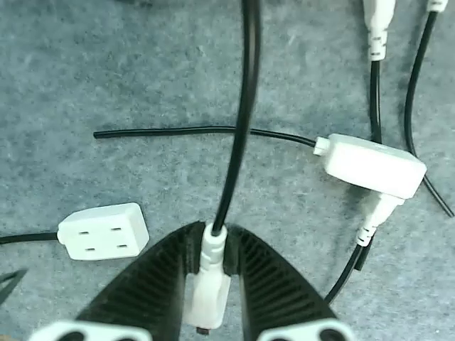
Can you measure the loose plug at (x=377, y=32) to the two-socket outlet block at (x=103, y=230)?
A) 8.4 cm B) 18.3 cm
B) 18.3 cm
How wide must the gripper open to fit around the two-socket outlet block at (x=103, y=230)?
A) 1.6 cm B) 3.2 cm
B) 3.2 cm
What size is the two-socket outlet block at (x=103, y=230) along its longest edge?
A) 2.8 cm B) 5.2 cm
B) 5.2 cm
